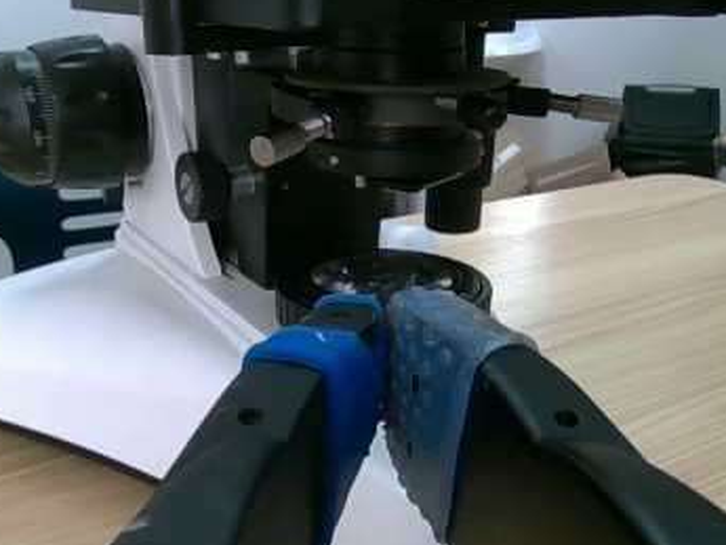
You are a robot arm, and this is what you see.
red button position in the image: not found
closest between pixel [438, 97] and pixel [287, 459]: pixel [287, 459]
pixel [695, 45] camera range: 221.8 cm
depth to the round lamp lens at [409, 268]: 25.4 cm
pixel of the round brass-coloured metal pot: round brass-coloured metal pot not found
